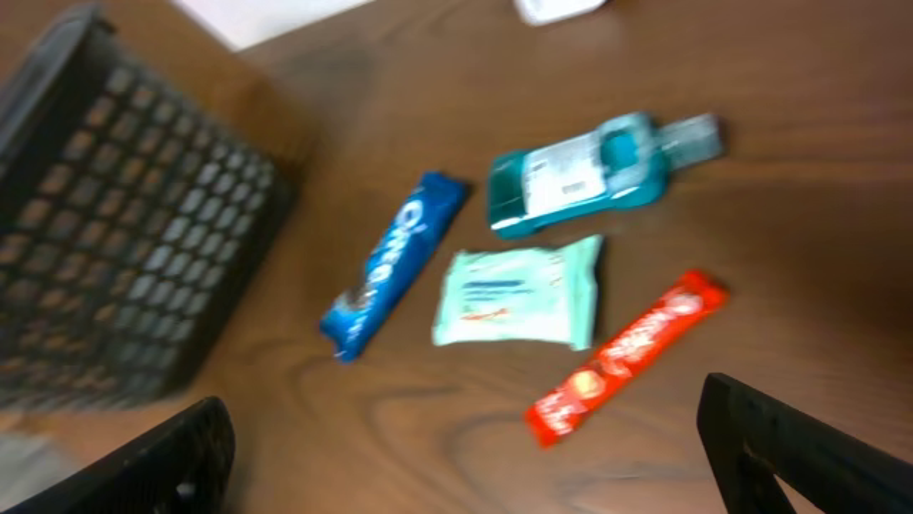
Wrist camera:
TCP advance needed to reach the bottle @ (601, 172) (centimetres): 26
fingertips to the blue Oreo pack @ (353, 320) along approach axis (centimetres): 29
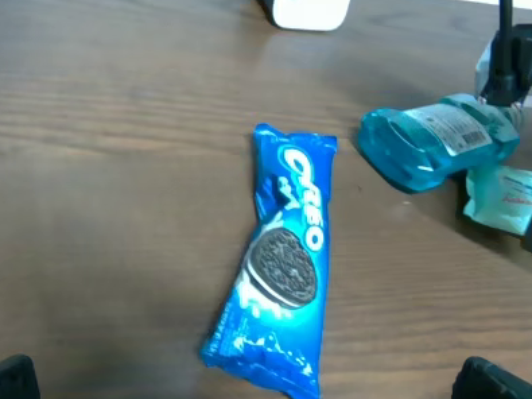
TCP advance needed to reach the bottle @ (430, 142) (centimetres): 25
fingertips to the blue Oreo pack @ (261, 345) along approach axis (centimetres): 9
